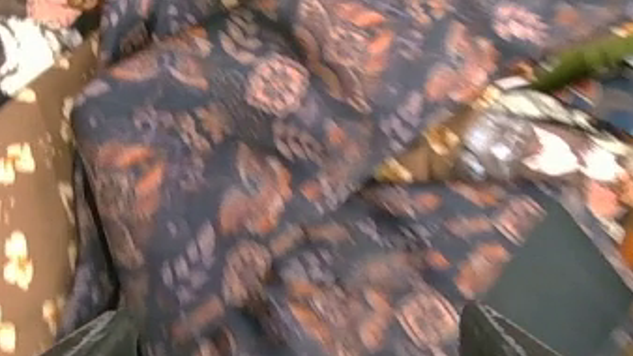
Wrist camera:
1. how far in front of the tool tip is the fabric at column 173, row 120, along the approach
6.0 cm.
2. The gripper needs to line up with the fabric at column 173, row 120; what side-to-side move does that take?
Left: 3.1 cm.
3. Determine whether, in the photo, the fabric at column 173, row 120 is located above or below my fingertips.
Above.
